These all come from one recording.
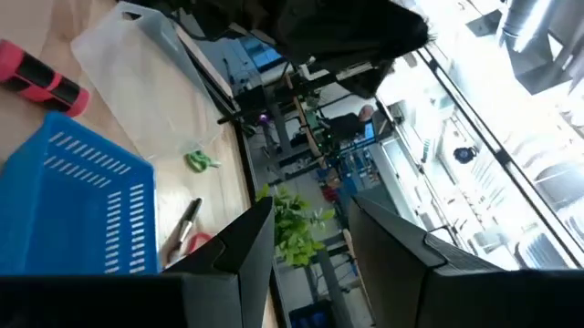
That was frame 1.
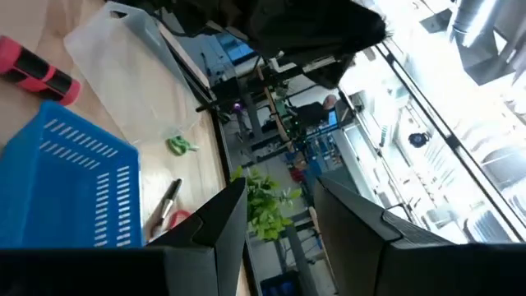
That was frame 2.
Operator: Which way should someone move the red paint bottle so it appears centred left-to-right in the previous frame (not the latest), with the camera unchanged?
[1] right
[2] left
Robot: [1]
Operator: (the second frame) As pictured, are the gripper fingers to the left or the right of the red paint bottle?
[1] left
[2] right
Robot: [2]
